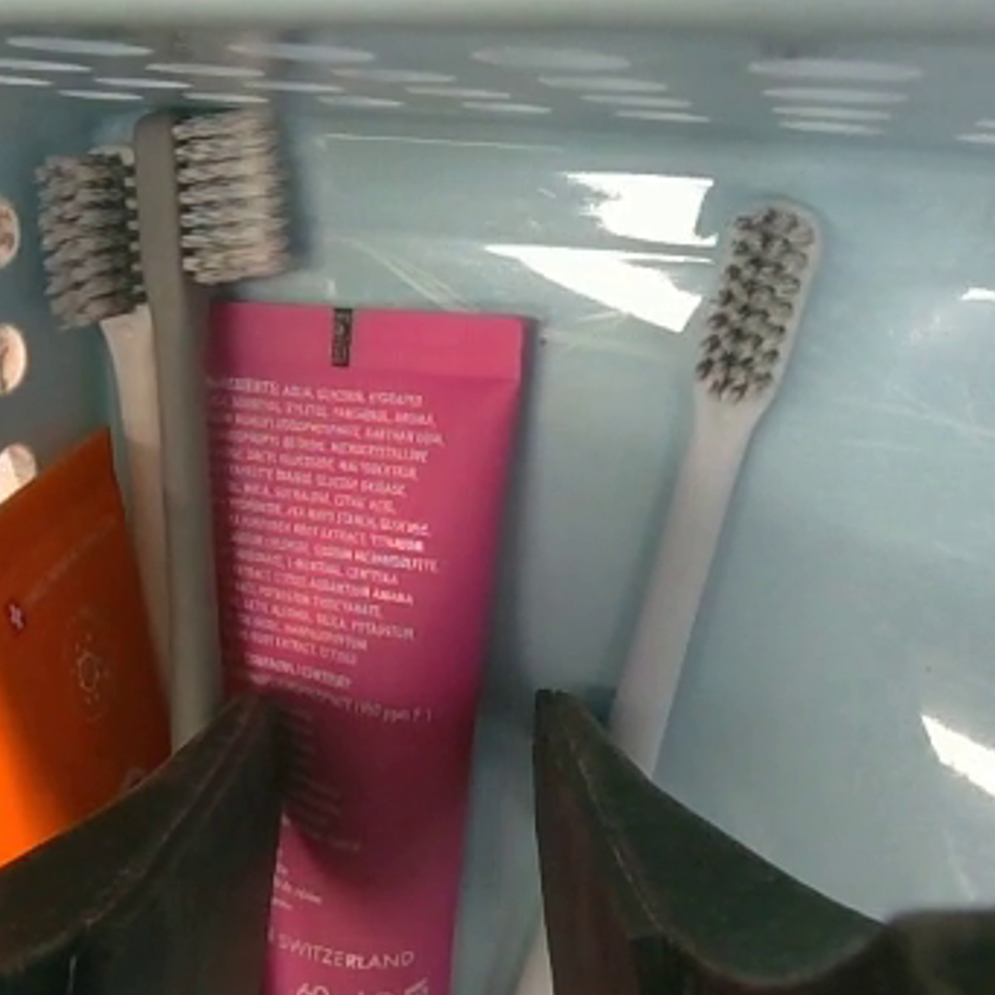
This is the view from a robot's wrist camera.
What's the distance between the gripper's fingertips and the grey toothbrush handle @ (196, 682)? Reply in plain English. It's 2.8 centimeters.
For this image, determine the depth of the pink toothpaste tube. Reply in plain English. I'd estimate 13.5 centimeters.
What is the lateral distance, with direction, from the gripper tips to the pink toothpaste tube? Reply in plain English. Probably 0.5 centimeters left.
